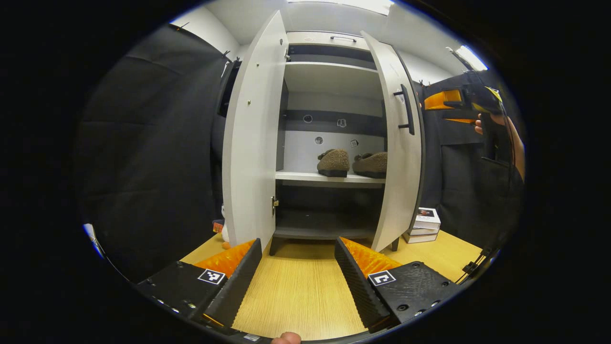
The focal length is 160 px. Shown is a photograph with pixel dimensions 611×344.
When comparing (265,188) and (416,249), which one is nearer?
(265,188)

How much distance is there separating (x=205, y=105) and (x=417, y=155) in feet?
3.998

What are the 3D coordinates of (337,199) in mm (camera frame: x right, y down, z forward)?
(162, 139, 721)

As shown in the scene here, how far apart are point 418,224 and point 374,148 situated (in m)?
0.475

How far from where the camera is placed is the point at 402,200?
13.14 inches

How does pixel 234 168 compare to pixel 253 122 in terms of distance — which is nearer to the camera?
pixel 234 168

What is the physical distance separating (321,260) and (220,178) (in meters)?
0.926

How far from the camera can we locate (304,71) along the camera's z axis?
481mm

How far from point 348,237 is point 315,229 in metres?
0.117

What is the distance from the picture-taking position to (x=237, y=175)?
0.209 meters

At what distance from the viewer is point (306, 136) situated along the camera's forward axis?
705 mm

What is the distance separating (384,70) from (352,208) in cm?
66.5

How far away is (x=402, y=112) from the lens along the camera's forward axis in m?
0.299

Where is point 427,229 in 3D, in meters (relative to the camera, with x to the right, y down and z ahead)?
(0.556, 0.281, 0.470)

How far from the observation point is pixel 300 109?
68.3 cm

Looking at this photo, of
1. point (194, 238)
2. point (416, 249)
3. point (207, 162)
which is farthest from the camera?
point (207, 162)

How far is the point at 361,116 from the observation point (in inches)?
26.29

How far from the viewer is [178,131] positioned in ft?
2.005

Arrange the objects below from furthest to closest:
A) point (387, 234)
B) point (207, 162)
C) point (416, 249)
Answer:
point (207, 162) > point (416, 249) > point (387, 234)

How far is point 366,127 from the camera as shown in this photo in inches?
26.64

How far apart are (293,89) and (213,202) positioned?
949 millimetres

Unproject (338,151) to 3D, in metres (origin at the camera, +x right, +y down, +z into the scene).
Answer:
(0.093, -0.068, 0.396)

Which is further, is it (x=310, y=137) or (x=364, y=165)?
(x=310, y=137)
